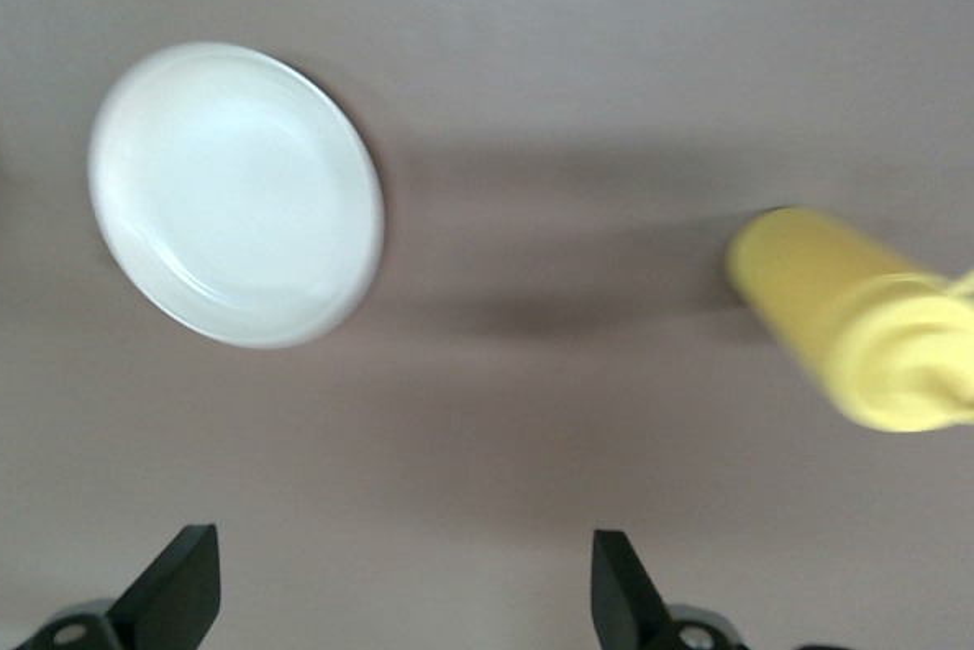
end effector to the yellow squeeze bottle axial: 8.8 cm
lateral correction for the yellow squeeze bottle: right by 18.1 cm
vertical TCP jog to the yellow squeeze bottle in wrist frame: up by 4.1 cm
